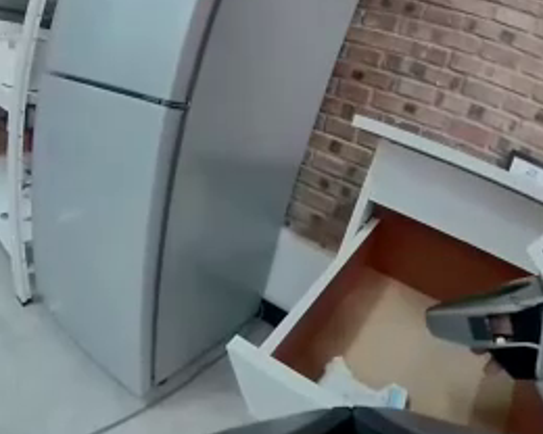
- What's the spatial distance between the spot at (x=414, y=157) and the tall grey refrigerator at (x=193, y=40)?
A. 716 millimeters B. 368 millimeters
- B
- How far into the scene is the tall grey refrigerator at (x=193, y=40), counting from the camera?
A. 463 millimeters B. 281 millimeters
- A
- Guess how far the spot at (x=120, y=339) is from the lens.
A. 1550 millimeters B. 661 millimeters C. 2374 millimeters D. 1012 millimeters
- B
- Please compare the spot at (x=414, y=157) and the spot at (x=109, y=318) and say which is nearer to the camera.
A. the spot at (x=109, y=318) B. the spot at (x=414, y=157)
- B
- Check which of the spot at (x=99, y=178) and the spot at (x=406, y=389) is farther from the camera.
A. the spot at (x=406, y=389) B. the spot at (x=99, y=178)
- B
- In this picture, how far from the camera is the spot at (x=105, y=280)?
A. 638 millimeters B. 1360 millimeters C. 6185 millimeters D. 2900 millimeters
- A
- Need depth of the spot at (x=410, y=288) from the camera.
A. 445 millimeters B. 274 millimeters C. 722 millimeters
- A
